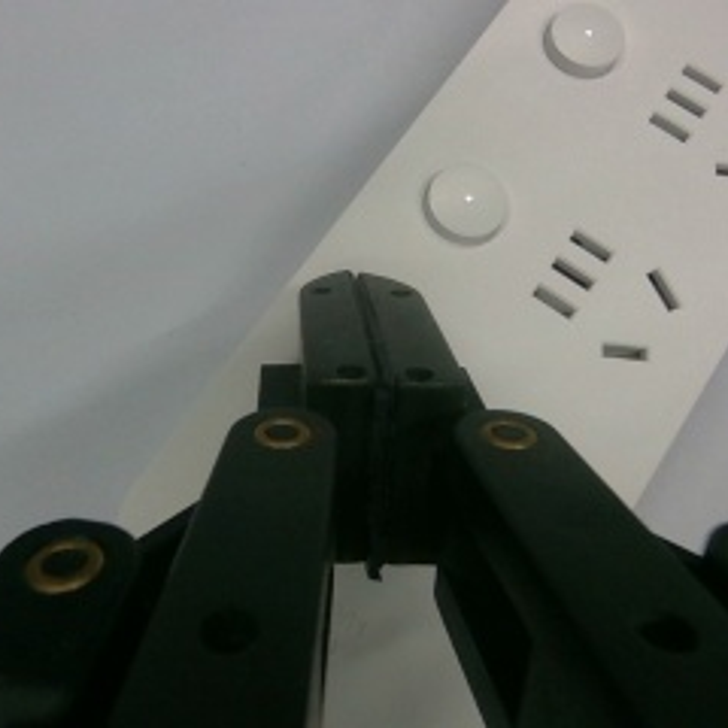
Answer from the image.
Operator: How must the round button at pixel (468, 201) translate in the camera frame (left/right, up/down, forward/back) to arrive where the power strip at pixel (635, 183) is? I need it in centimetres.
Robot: right by 3.2, up by 0.4 and forward by 0.2
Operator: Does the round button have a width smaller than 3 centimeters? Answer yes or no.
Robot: yes
